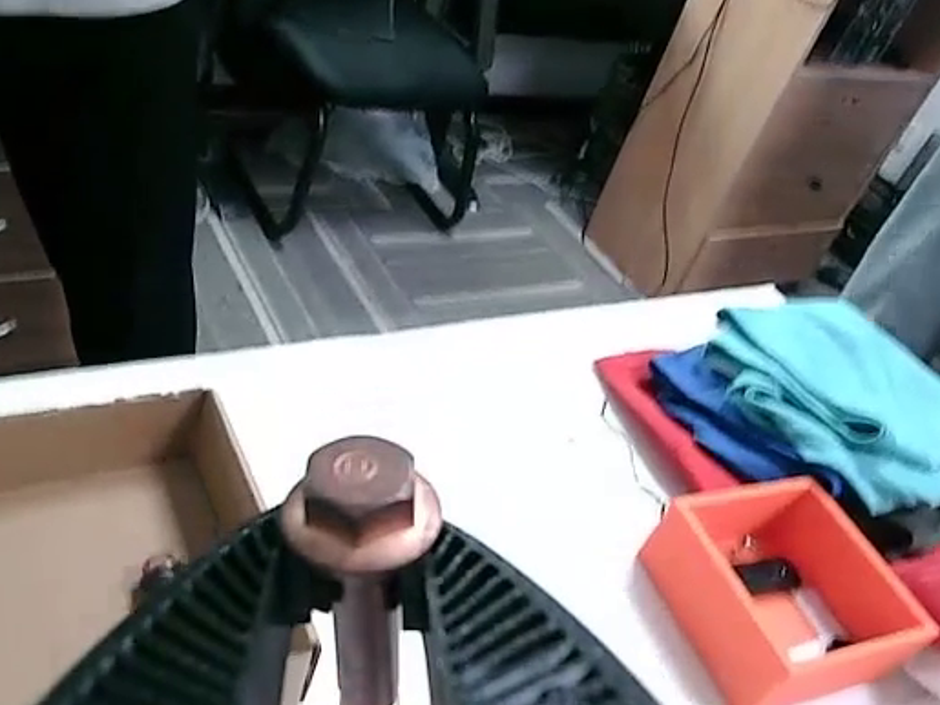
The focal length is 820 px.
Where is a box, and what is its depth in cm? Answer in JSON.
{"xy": [741, 634], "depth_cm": 39.7}
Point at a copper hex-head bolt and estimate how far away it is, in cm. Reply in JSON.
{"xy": [360, 515], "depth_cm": 11.1}
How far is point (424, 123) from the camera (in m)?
2.088
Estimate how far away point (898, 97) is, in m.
1.638
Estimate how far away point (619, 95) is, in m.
2.047
